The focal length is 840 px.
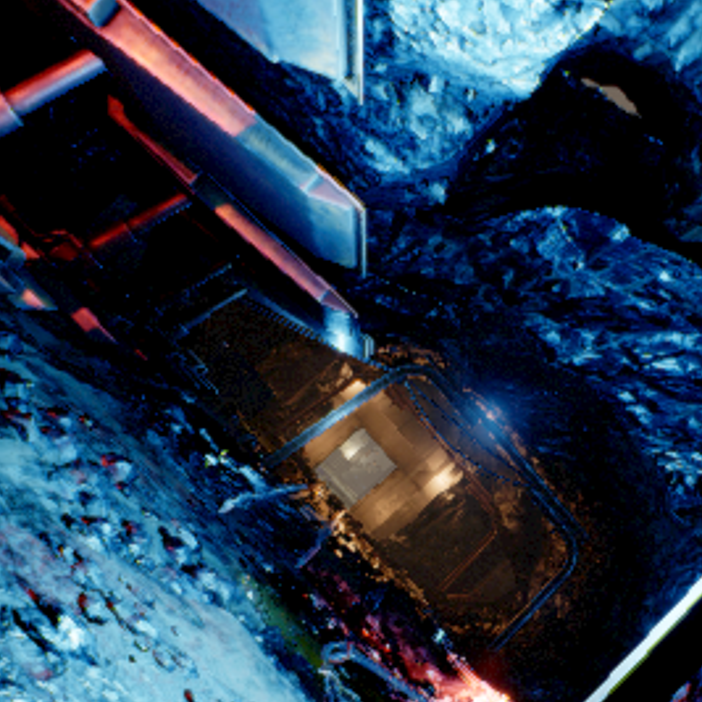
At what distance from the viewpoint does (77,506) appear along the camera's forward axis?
425cm

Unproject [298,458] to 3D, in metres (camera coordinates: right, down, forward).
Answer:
(-1.43, 3.22, 24.25)

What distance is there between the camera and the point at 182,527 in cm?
560

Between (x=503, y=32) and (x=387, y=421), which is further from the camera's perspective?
(x=387, y=421)

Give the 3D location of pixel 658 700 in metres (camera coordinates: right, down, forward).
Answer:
(1.21, 1.37, 2.99)

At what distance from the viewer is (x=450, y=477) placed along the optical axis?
27213mm

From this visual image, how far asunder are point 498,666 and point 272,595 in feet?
27.8

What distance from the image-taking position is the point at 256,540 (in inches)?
316

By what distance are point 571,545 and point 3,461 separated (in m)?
12.9

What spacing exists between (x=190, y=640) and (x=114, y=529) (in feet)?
2.49

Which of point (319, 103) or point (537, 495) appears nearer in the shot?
point (319, 103)

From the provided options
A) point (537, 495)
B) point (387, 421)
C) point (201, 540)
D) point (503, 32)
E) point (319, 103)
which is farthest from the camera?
point (387, 421)

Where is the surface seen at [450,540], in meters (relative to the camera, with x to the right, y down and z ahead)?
(3.23, 6.17, 26.33)

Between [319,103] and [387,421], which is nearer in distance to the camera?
[319,103]

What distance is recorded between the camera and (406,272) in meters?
8.12

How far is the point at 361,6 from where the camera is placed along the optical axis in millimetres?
3355

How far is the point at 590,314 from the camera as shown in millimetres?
7323

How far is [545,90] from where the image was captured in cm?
789

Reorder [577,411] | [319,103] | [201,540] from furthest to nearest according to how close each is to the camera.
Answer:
[577,411] > [201,540] > [319,103]

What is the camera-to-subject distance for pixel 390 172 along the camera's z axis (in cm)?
558

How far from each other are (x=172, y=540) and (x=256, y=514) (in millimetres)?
4476

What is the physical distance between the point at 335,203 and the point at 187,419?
5756mm

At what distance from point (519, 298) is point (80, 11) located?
12.5ft
